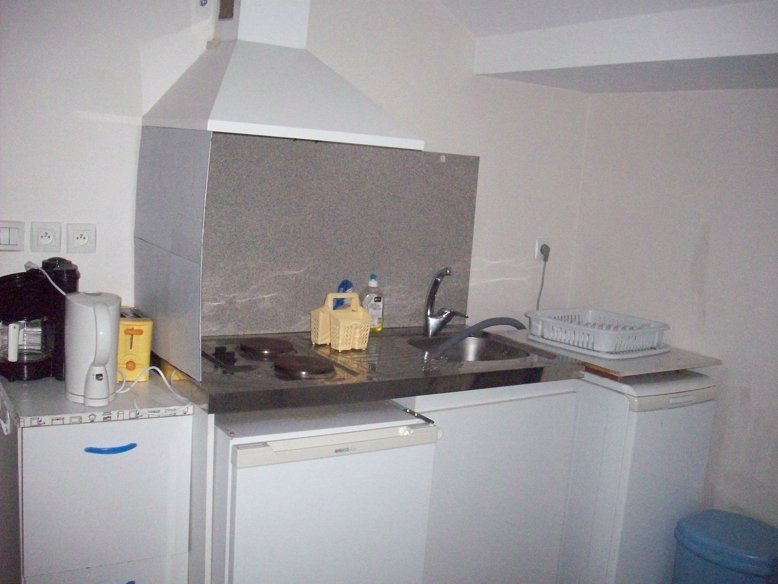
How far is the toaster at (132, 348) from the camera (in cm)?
226.7
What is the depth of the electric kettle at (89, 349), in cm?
203.9
